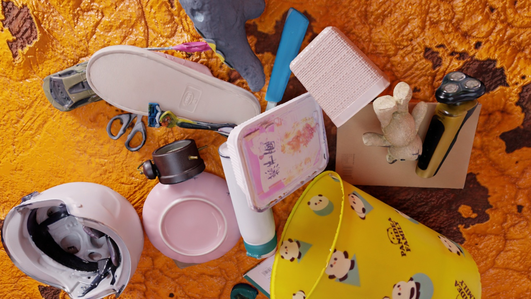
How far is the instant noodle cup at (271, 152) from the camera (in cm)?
57.8
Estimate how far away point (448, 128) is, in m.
0.529
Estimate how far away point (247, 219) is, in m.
0.627
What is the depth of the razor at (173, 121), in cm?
59.5
